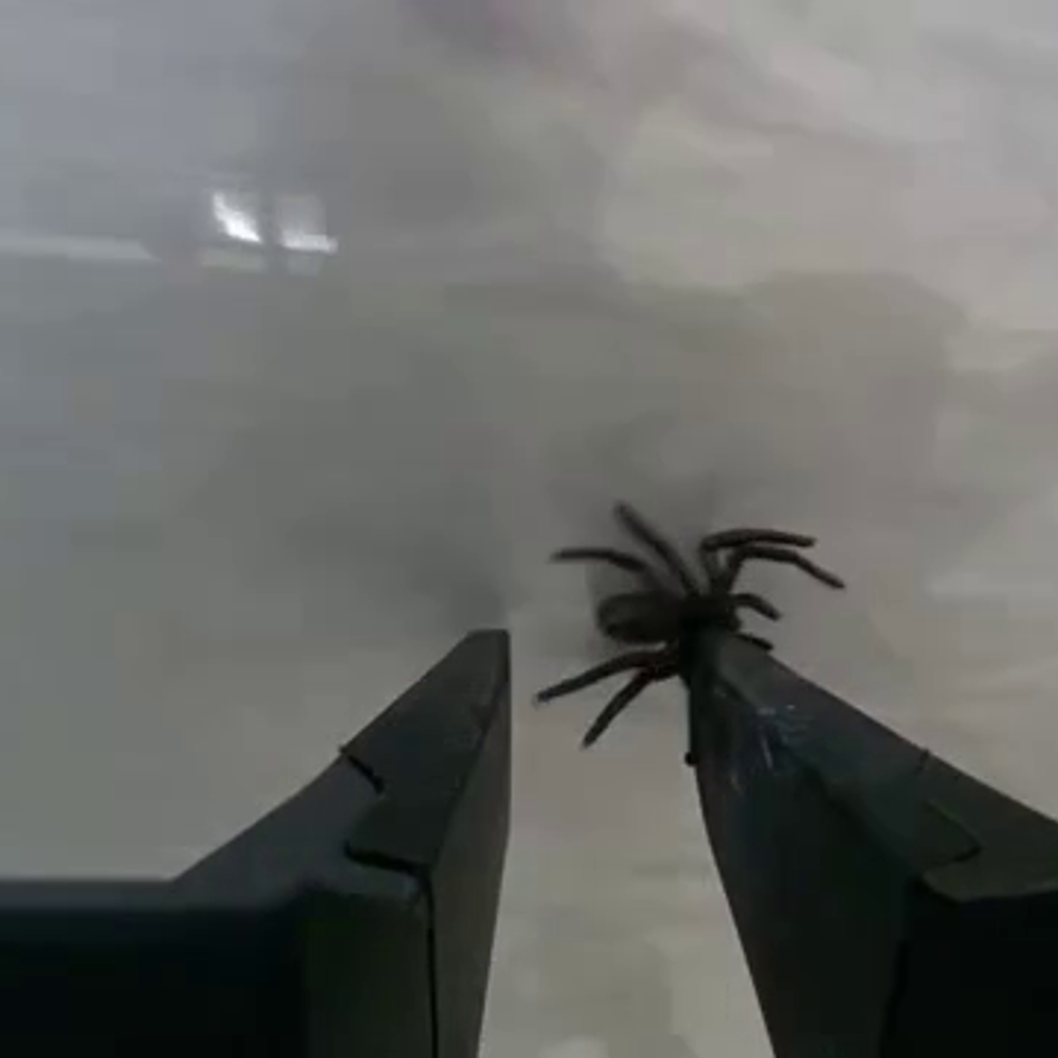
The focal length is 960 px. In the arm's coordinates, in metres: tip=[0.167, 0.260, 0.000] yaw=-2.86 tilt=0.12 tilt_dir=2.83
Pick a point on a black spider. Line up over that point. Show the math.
Black spider: pixel (671, 612)
Going straight down, the gripper lands at: (617, 670)
Offset right in the picture ≈ 0.006 m
Offset up in the picture ≈ 0.007 m
Picture right, in the arm's axes = (cos(yaw), sin(yaw)) = (cos(-2.86), sin(-2.86)) = (-0.961, -0.278)
Picture up, in the arm's axes = (-sin(yaw), cos(yaw)) = (0.278, -0.961)
Move = offset right * picture right + offset up * picture up = 0.006 * (-0.961, -0.278) + 0.007 * (0.278, -0.961) = (-0.004, -0.008) m
Goal = tip + move = (0.167, 0.260) + (-0.004, -0.008) = (0.163, 0.252) m
Length of the move = sqrt((-0.004)^2 + (-0.008)^2) = 0.009 m
Lined up before moving (within 0.02 m)? 0.009 < 0.02, so yes
